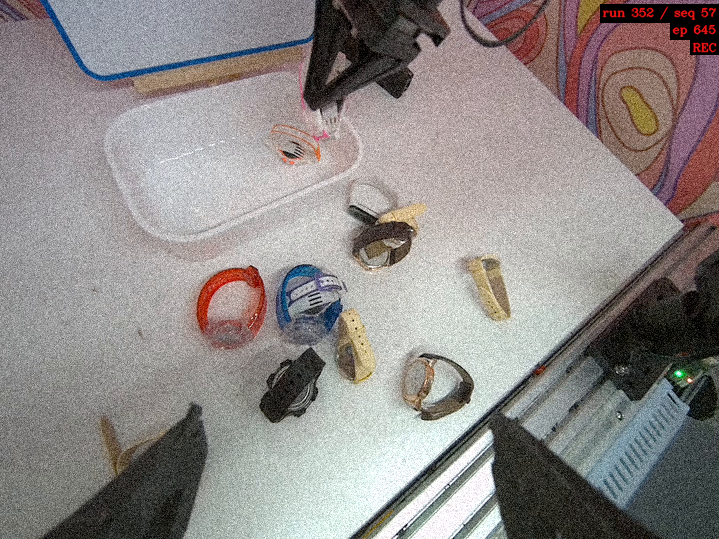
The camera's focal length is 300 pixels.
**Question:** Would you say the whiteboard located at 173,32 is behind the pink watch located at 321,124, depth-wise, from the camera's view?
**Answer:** yes

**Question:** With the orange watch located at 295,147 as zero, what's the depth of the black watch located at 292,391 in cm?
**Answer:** Close to -15.2 cm.

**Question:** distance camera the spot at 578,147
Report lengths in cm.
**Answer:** About 55.2 cm from the camera.

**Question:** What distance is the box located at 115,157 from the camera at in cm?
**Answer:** About 27.4 cm.

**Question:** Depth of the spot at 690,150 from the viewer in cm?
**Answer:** 53.7 cm or so.

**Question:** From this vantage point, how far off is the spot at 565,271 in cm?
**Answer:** Its depth is about 42.9 cm.

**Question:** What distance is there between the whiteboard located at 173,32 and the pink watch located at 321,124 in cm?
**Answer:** Just about 25.6 cm.

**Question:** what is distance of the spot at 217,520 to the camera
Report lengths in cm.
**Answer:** It's about 23.6 cm away.

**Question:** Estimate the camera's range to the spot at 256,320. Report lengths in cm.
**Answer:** Roughly 27.4 cm.

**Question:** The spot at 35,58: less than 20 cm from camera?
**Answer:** no

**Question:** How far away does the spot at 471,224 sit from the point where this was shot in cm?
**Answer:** About 42.3 cm from the camera.

